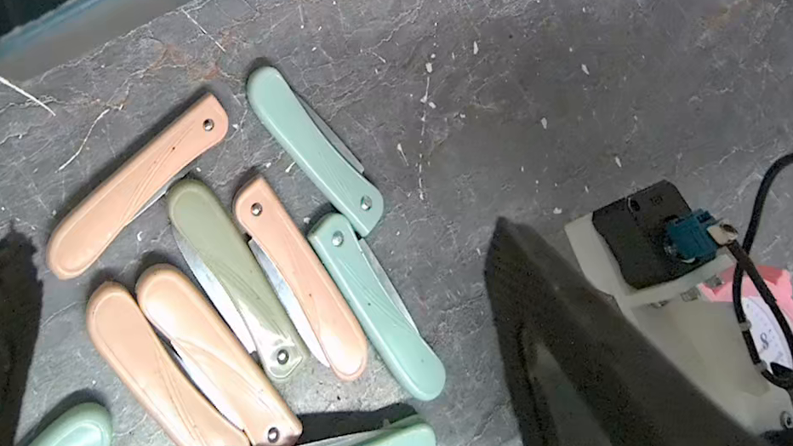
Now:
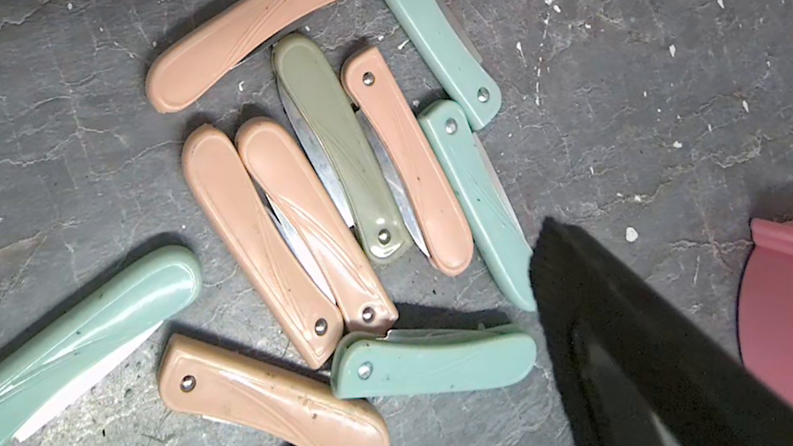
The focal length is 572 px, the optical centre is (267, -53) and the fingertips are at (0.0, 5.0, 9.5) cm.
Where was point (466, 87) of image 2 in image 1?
[349, 198]
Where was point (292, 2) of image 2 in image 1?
[179, 150]
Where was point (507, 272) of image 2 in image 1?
[402, 368]
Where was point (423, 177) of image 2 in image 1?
[315, 292]
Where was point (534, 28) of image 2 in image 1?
[412, 127]
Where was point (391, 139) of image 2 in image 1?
[282, 261]
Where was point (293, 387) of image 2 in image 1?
out of view
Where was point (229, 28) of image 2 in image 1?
[123, 185]
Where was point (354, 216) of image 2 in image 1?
[254, 342]
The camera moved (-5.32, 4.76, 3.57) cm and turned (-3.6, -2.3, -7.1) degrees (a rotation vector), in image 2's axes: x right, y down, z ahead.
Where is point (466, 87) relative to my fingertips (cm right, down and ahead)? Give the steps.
Match in image 1: (349, 198)
Lens distortion: small
Without the rotation = (349, 198) rotated by (3.6, 2.3, 7.1) degrees = (341, 167)
Shift in x = 341 - 466 = -125 px
Pixels from centre = 341 - 267 = 74 px
Depth = (focal length × move right - pixels from centre × move ahead) / shift = (572 × (-5.32) - 74 × 3.57) / (-125) = (-3043.04 - 264.18) / (-125) = -3307.22 / (-125) = 26.5 cm
Right of the camera ≈ 9.2 cm
Down from the camera ≈ 6.1 cm
Offset = (right, down, depth) - fingertips = (9.2, 6.1, 26.5) - (0.0, 5.0, 9.5) = (9.2, 1.1, 17.0) cm
Between the fingers? no
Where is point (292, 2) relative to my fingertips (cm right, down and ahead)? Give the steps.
Match in image 1: (179, 150)
Lens distortion: small
Without the rotation = (179, 150) rotated by (3.6, 2.3, 7.1) degrees = (182, 99)
Shift in x = 182 - 292 = -110 px
Pixels from centre = 182 - 267 = -85 px
Depth = (focal length × move right - pixels from centre × move ahead) / shift = (572 × (-5.32) - (-85) × 3.57) / (-110) = (-3043.04 - (-303.45)) / (-110) = -2739.59 / (-110) = 24.9 cm
Right of the camera ≈ 1.1 cm
Down from the camera ≈ 2.2 cm
Offset = (right, down, depth) - fingertips = (1.1, 2.2, 24.9) - (0.0, 5.0, 9.5) = (1.1, -2.8, 15.4) cm
Between the fingers? no
